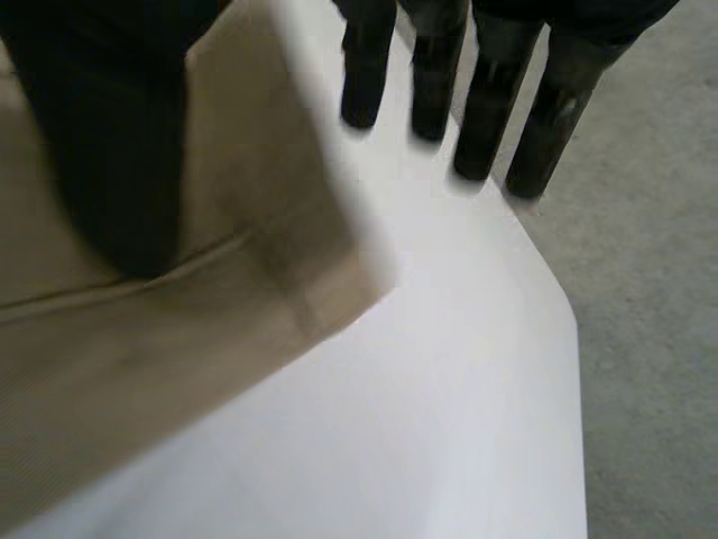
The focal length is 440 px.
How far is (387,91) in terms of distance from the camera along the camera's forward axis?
436 millimetres

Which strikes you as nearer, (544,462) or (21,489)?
(21,489)

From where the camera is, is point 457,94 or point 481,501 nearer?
point 481,501

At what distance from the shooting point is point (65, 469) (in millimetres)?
113

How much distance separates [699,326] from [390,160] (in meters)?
0.510

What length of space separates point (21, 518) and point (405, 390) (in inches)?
6.73

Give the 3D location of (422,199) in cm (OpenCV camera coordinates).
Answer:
(5.7, -5.6, 37.6)

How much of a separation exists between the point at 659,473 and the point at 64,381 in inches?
33.90

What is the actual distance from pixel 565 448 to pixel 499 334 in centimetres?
12.0

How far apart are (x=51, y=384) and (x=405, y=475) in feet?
0.510

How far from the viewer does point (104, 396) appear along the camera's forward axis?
12.7 centimetres

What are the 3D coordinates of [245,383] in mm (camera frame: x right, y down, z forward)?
(-41, 44, 164)

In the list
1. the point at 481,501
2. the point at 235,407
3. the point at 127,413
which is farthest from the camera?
the point at 481,501

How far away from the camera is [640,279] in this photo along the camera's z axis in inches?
23.18

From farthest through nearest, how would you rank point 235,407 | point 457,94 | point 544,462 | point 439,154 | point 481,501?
point 457,94
point 439,154
point 544,462
point 481,501
point 235,407

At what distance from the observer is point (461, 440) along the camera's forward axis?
259 millimetres

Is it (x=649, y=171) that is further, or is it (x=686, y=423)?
(x=686, y=423)

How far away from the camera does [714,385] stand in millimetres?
607

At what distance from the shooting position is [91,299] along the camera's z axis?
0.136 meters

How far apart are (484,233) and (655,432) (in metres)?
0.482

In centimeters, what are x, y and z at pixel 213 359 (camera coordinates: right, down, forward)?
(-5.1, 3.4, 15.9)

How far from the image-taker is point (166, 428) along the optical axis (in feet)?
0.446

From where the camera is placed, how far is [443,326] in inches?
11.83
